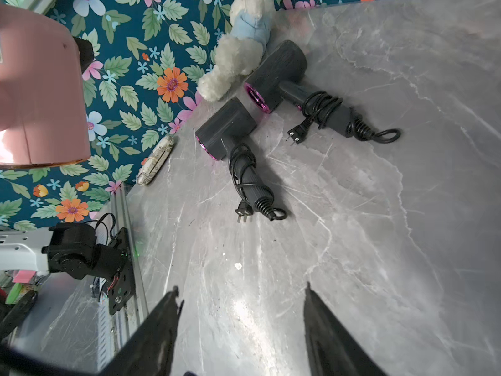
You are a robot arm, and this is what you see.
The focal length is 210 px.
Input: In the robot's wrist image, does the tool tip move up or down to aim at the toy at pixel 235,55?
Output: That's a move up.
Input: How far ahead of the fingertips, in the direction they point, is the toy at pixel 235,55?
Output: 42.6cm along the approach axis.
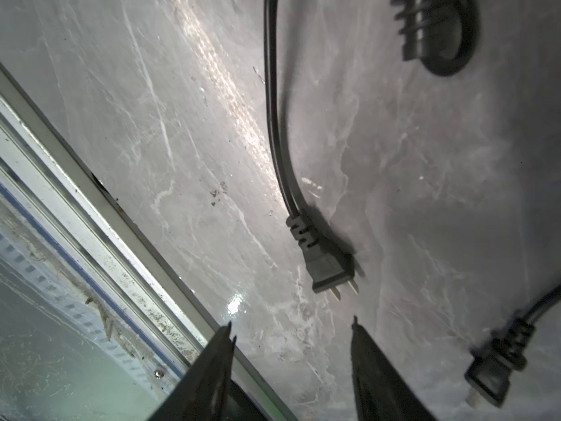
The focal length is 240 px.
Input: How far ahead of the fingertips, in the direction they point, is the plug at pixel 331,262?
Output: 4.0cm along the approach axis.
